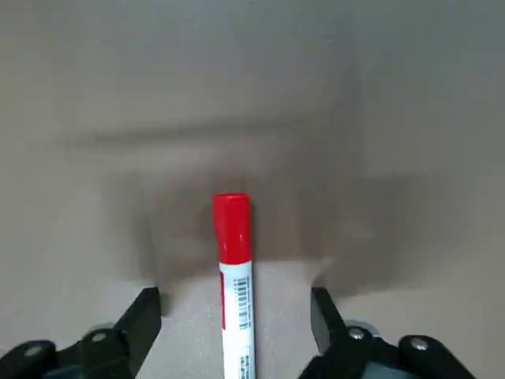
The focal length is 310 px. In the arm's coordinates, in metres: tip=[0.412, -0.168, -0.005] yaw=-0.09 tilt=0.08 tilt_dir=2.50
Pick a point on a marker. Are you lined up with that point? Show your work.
Marker: at (232, 260)
Spot straight below the gripper: (236, 297)
Offset right in the picture ~ 0.001 m
Offset up in the picture ~ 0.026 m
Picture right, in the arm's axes = (cos(yaw), sin(yaw)) = (cos(-0.09), sin(-0.09)) = (0.996, -0.090)
Picture up, in the arm's axes = (-sin(yaw), cos(yaw)) = (0.090, 0.996)
Move = offset right * picture right + offset up * picture up = 0.001 * (0.996, -0.090) + 0.026 * (0.090, 0.996) = (0.003, 0.026) m
New position = tip + move = (0.412, -0.168) + (0.003, 0.026) = (0.415, -0.142) m
Distance to move = sqrt(0.003**2 + 0.026**2) = 0.026 m
Lined up (within 0.02 m)? 0.026 >= 0.02, so no
